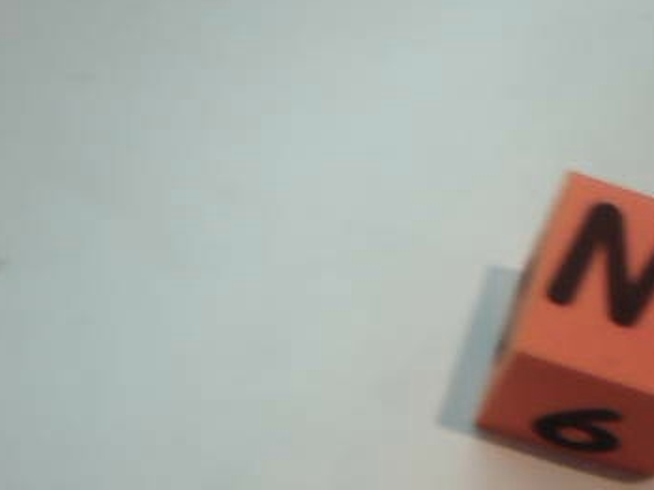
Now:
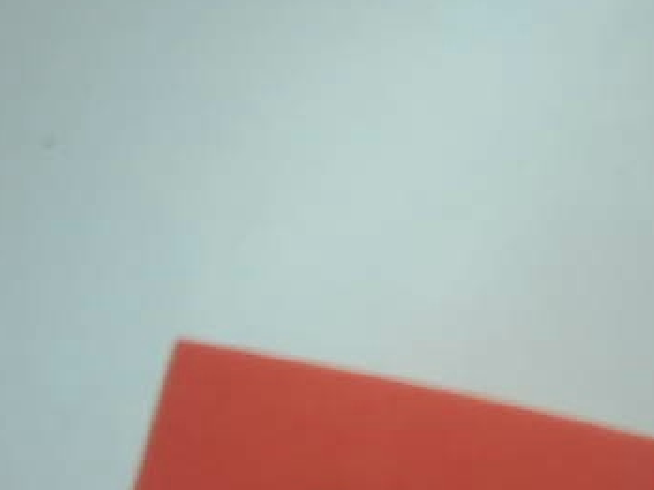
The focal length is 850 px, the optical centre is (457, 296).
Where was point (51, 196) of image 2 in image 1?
[195, 5]
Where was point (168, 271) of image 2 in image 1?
[313, 83]
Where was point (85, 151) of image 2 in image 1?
out of view
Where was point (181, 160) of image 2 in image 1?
out of view
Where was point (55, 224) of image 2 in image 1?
[201, 31]
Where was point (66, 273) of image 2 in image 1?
[215, 75]
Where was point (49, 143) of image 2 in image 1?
out of view
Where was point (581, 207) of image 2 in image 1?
out of view
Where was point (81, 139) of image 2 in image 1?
out of view
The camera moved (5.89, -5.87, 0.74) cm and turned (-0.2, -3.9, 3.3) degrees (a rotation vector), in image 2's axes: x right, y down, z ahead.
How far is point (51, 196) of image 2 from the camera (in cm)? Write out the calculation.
Match in image 1: (195, 5)
Lens distortion: small
With the camera's turn undone = (195, 5) rotated by (0.2, 3.9, -3.3) degrees = (241, 21)
Shift in x = 241 - 51 = 190 px
Pixels from centre = 241 - 457 = -216 px
Depth = (focal length * move right - pixels from centre * move ahead) / shift = (850 * 5.89 - (-216) * 0.74) / 190 = (5006.5 - (-159.84)) / 190 = 5166.34 / 190 = 27.2 cm
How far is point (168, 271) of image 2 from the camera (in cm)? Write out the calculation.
Match in image 1: (313, 83)
Lens distortion: small
With the camera's turn undone = (313, 83) rotated by (0.2, 3.9, -3.3) degrees = (360, 89)
Shift in x = 360 - 168 = 192 px
Pixels from centre = 360 - 457 = -97 px
Depth = (focal length * move right - pixels from centre * move ahead) / shift = (850 * 5.89 - (-97) * 0.74) / 192 = (5006.5 - (-71.78)) / 192 = 5078.28 / 192 = 26.4 cm
